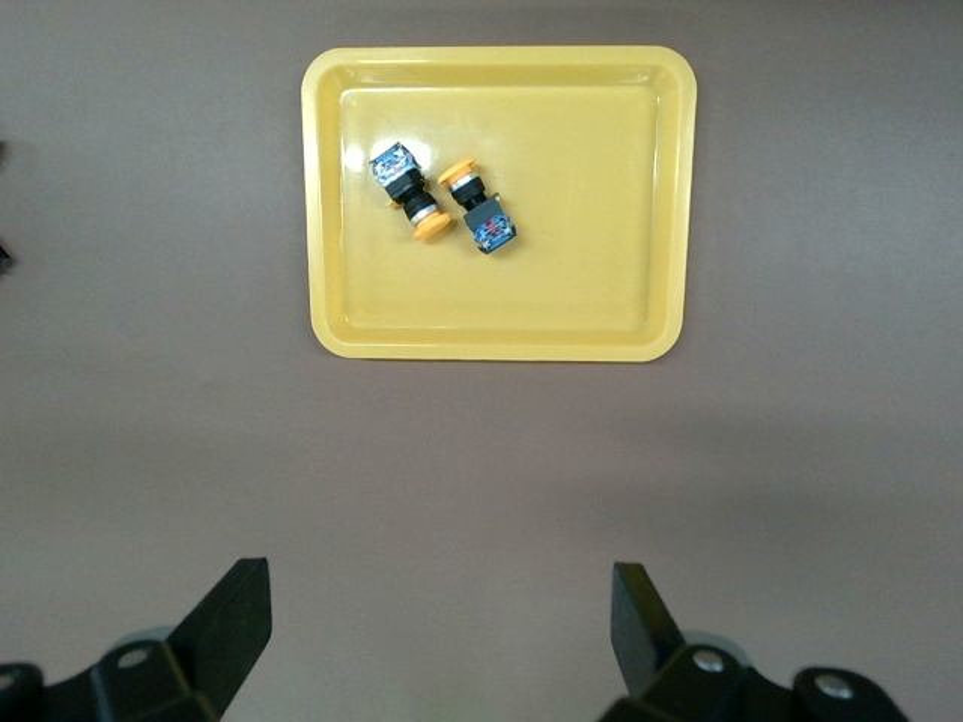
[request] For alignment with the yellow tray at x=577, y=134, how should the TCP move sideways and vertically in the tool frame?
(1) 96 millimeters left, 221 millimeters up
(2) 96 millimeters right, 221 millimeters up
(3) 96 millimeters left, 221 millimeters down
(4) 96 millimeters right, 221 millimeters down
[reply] 2
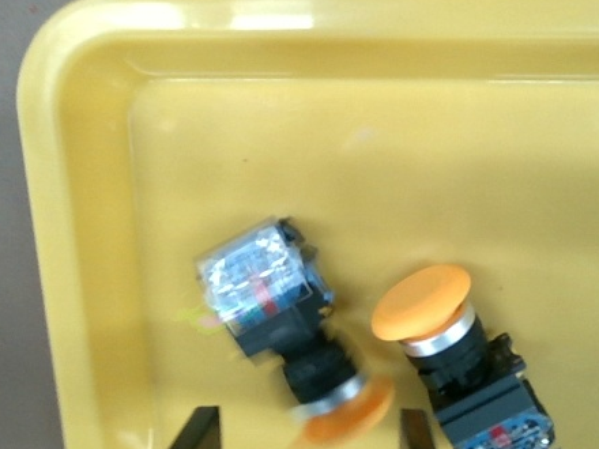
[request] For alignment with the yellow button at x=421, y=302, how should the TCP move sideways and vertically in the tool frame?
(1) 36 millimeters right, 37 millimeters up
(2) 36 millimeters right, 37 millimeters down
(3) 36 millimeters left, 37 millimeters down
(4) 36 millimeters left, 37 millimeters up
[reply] 1
